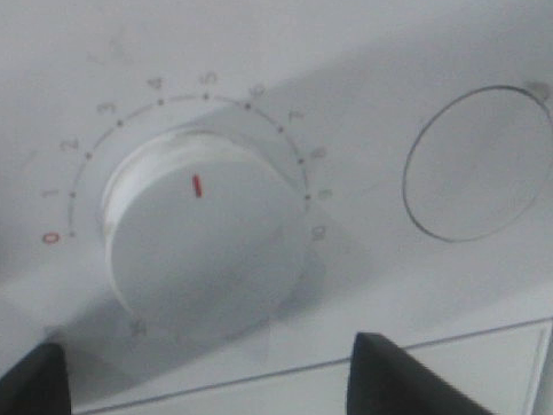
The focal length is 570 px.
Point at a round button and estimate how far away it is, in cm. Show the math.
Position in the image: (204, 221)
Edges: (204, 131), (204, 335)
Size in pixels = 335 - 131 = 204 px
Actual size ~ 3.7 cm
Depth = focal length * actual size / size in pixels = 570 * 3.7 / 204 = 10.3 cm
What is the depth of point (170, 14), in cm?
9.5
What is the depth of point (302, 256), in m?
0.103
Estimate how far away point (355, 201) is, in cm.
11.7
